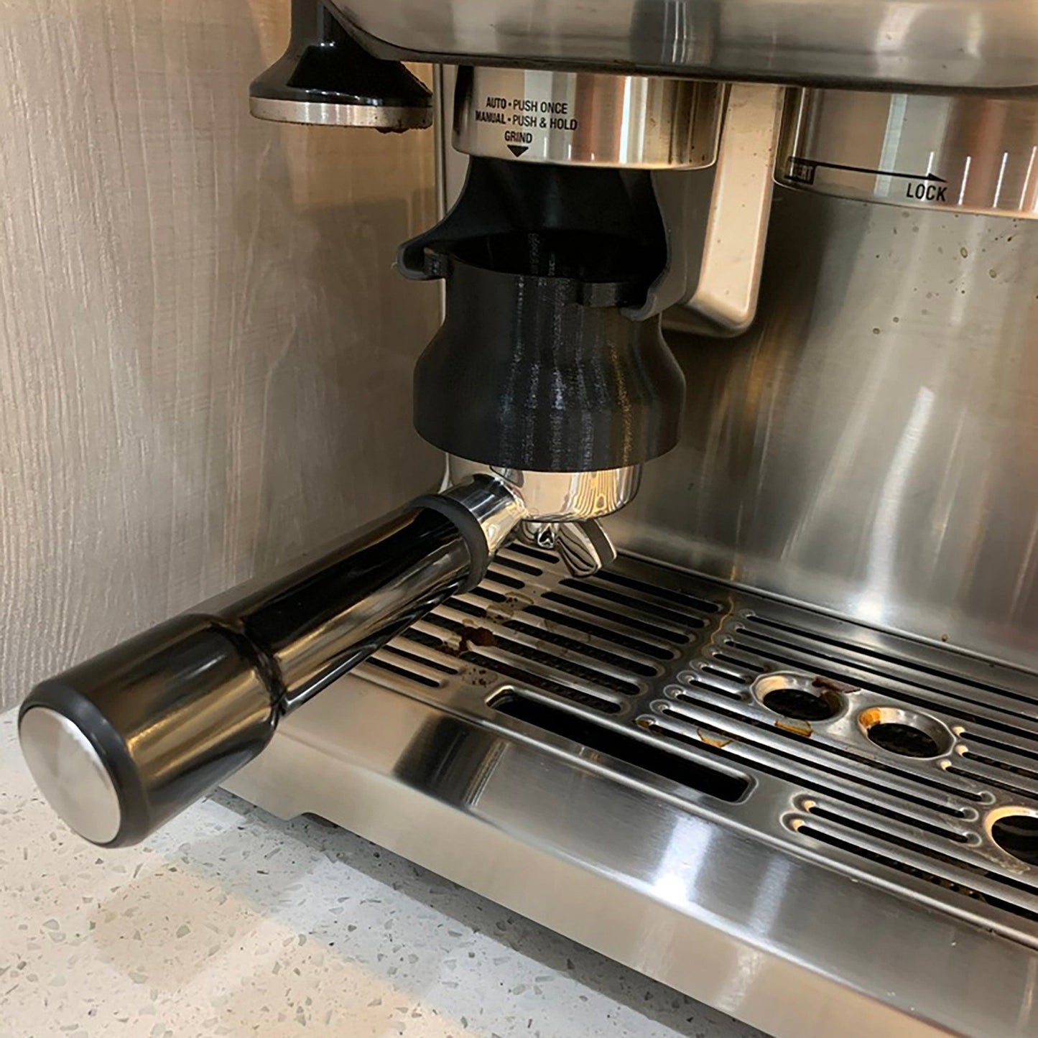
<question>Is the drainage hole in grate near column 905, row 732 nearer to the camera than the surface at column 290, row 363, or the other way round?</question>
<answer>the drainage hole in grate near column 905, row 732</answer>
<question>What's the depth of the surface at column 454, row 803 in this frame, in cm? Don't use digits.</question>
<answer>thirty-six centimetres</answer>
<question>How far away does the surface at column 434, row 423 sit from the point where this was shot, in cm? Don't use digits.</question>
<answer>thirty-five centimetres</answer>
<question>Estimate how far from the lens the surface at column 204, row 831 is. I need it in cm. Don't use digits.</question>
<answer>forty centimetres</answer>
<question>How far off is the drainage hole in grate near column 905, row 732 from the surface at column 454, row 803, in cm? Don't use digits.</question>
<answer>twelve centimetres</answer>
